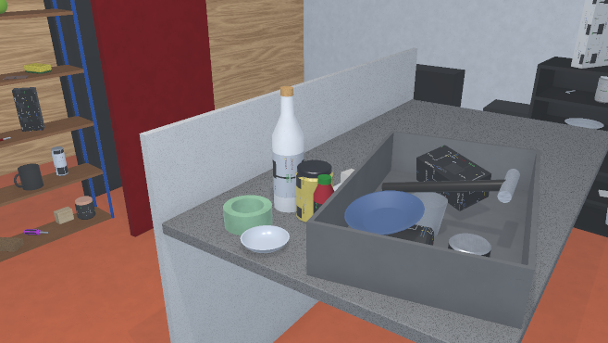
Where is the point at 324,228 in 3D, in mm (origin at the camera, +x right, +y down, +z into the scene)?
(39, 106, 927)

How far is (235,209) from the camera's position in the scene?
1191 millimetres

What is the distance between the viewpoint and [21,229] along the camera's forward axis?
248.0cm

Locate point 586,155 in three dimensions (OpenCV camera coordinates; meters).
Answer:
(0.909, -0.052, 1.588)

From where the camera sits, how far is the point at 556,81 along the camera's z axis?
257.2 cm

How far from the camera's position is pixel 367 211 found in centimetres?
102.7

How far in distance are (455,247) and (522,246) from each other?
0.592 ft

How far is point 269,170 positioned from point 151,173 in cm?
42.9

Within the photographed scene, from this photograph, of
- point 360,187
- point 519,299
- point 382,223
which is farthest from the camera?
point 360,187

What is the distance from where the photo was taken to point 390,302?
902mm

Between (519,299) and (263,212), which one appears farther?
(263,212)

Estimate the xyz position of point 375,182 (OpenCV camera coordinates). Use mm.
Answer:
(191, 29, 1326)

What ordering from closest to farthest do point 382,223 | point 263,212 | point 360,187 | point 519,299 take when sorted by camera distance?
point 519,299 < point 382,223 < point 263,212 < point 360,187

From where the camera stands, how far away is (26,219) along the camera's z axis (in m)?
2.578

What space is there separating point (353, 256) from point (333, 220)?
0.480 ft

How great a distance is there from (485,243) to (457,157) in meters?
0.271

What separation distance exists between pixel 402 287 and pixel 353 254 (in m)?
0.106

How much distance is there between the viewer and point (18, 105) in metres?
2.219

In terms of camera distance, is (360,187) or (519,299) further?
(360,187)

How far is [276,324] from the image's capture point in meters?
1.715

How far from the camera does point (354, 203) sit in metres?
1.033

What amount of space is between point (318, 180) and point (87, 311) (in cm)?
127.7
